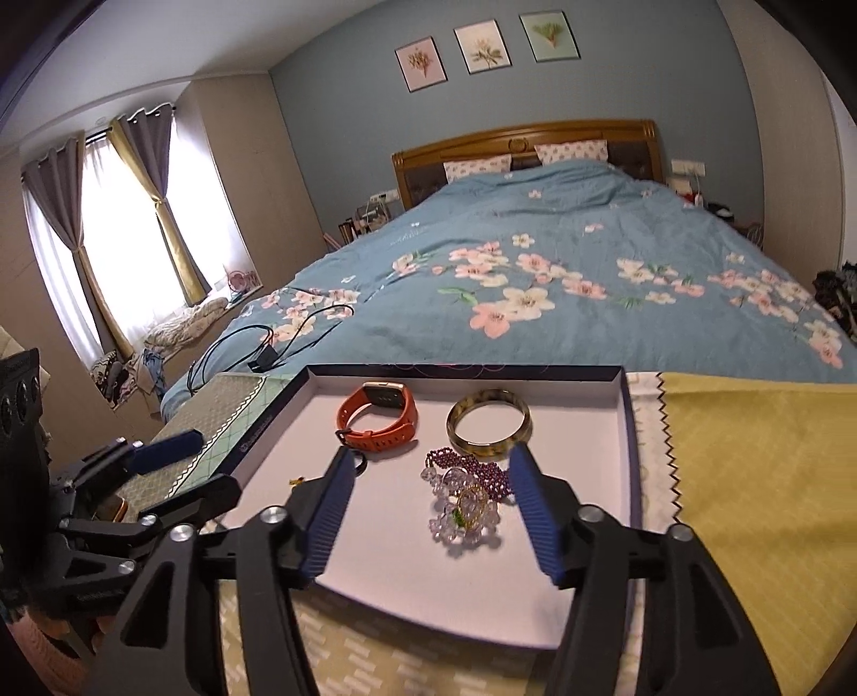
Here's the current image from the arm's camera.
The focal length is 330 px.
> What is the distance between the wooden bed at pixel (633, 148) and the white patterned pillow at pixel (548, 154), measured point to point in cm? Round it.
56 cm
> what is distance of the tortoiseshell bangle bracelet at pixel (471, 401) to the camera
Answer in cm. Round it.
26 cm
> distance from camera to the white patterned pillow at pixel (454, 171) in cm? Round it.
182 cm
